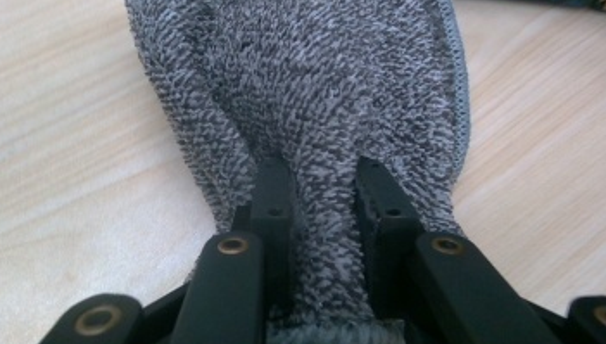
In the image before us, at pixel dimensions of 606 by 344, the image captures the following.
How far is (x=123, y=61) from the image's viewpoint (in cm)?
14.3

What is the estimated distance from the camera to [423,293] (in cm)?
6.4

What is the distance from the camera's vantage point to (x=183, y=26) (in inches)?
3.93

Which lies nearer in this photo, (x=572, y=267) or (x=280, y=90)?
(x=280, y=90)

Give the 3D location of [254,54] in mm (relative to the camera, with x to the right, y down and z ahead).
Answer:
(-13, -31, 98)

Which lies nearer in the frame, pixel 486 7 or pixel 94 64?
pixel 94 64

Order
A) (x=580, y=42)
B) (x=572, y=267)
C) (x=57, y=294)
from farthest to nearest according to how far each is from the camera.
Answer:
(x=580, y=42) → (x=572, y=267) → (x=57, y=294)

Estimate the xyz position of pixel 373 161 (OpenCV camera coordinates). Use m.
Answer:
(0.017, -0.003, 0.091)

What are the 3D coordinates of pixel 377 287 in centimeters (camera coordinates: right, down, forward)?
(1.5, 2.3, 7.6)

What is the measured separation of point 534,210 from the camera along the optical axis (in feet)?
0.464

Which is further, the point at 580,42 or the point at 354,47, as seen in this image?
the point at 580,42

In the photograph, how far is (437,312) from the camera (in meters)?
0.059

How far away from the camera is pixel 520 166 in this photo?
0.146 meters

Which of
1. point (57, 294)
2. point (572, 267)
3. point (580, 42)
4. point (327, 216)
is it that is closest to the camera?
point (327, 216)

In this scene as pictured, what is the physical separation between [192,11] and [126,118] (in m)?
0.054

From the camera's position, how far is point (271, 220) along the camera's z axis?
72 mm

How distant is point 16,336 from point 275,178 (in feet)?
0.325

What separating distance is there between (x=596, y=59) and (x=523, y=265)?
100 millimetres

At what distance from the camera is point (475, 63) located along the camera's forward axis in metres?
0.159

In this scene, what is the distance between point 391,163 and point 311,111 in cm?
2.4

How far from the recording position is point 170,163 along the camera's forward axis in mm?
132

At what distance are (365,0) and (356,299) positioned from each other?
0.264 ft

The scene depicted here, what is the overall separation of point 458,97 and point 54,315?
5.42 inches
